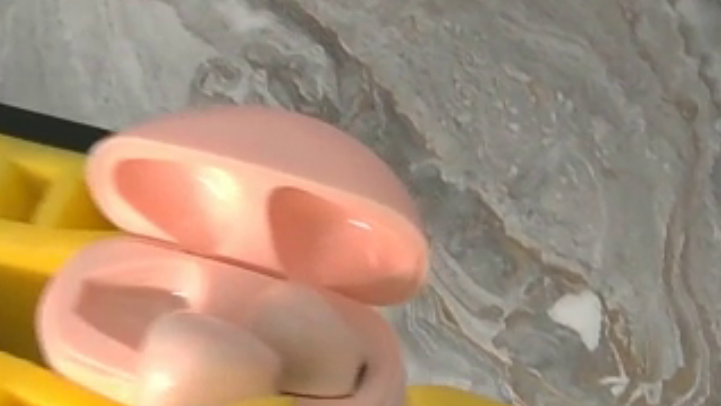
[request] In a depth map where nearer surfaces are rendered brighter, which of the white fleck at pixel <579, 309> or the lid at pixel <273, 191> would appear brighter?
[reply] The lid.
[request] If the items were numbered upward starting from the bottom of the picture, which of the white fleck at pixel <579, 309> or the lid at pixel <273, 191> gets the smaller number?
[reply] The white fleck.
[request] If a robot told to pick up whichever of the lid at pixel <273, 191> or the white fleck at pixel <579, 309> is on the right grabbed the wrong one, which did it grab?
[reply] The lid.
[request] If the camera may only move in a straight line, which of the lid at pixel <273, 191> or the white fleck at pixel <579, 309> is the shorter trip to bump?
[reply] The lid.
[request] Consider two statements: the white fleck at pixel <579, 309> is to the right of the lid at pixel <273, 191>, and the white fleck at pixel <579, 309> is to the left of the lid at pixel <273, 191>. Which statement fails, the first claim or the second claim?
[reply] The second claim.
